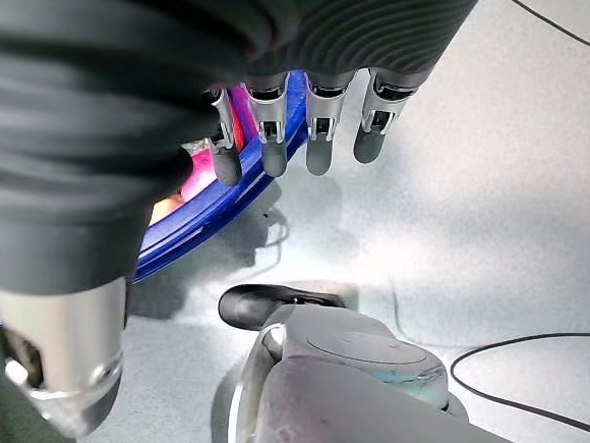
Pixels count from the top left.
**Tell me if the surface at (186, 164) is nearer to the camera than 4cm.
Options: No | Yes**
No

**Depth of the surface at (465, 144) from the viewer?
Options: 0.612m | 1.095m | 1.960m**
0.612m

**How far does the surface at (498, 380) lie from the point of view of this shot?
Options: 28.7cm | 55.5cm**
55.5cm

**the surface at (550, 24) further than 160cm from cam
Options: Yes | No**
No

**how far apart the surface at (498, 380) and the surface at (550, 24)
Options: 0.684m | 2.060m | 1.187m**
0.684m

